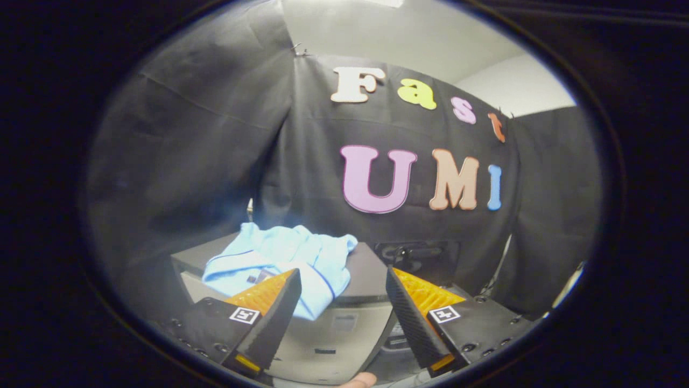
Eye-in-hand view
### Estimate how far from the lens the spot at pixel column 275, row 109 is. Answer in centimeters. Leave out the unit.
51.5

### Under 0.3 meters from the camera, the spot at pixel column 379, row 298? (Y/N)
Y

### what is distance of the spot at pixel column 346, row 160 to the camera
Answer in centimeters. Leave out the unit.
66.9

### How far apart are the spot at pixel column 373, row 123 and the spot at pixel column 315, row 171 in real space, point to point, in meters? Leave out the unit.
0.334

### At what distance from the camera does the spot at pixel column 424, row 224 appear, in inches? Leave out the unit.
27.8

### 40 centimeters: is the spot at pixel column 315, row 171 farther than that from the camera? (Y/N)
Y

